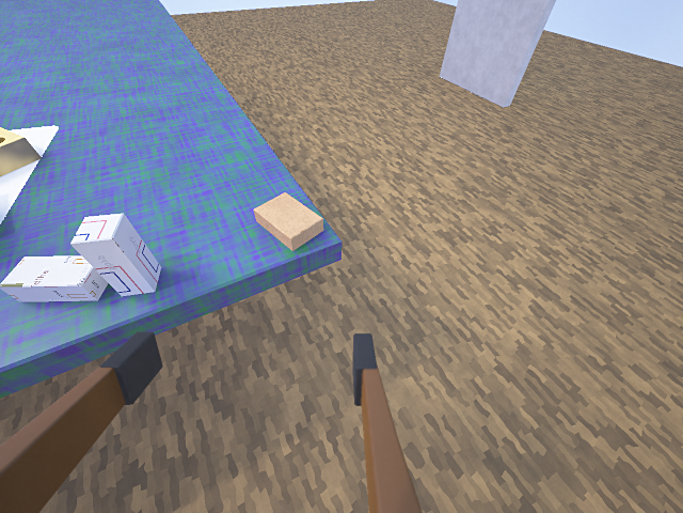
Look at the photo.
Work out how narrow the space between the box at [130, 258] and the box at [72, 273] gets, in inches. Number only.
0.5
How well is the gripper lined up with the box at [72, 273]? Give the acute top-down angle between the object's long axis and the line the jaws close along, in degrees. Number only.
2
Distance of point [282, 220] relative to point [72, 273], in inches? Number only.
6.1
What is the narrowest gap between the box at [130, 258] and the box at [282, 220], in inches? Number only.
3.5
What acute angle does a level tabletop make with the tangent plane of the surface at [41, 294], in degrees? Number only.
90
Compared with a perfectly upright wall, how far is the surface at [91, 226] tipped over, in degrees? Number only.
90
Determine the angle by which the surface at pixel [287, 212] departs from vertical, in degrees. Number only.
90
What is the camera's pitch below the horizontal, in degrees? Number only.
49
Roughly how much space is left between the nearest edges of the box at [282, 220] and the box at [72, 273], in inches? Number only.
4.7
